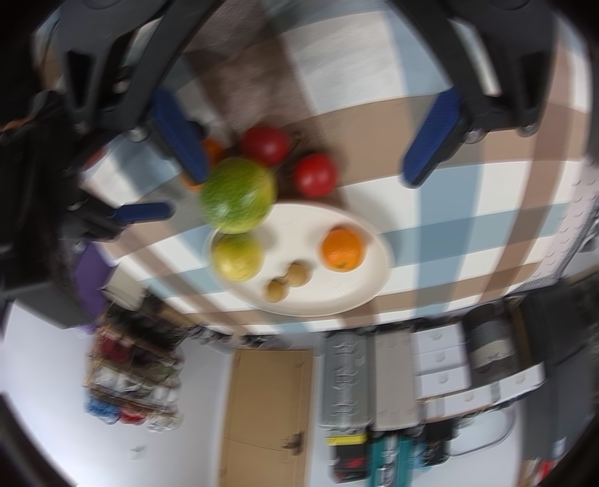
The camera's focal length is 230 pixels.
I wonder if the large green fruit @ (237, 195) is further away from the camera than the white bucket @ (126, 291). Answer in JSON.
{"estimate": false}

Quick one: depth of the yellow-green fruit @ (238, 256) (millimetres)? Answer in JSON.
{"estimate_mm": 245}

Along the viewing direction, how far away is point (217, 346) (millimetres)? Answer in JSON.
{"estimate_mm": 2471}

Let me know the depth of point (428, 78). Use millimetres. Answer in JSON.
{"estimate_mm": 126}

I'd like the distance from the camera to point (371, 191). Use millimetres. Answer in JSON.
{"estimate_mm": 224}

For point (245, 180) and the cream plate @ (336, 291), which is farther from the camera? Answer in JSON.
{"estimate": "cream plate @ (336, 291)"}

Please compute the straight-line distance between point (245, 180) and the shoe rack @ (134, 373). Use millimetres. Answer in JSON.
{"estimate_mm": 1858}

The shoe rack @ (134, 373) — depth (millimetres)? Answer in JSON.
{"estimate_mm": 1165}

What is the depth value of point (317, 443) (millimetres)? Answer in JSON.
{"estimate_mm": 1687}

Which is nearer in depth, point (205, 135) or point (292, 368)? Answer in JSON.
{"estimate": "point (205, 135)"}

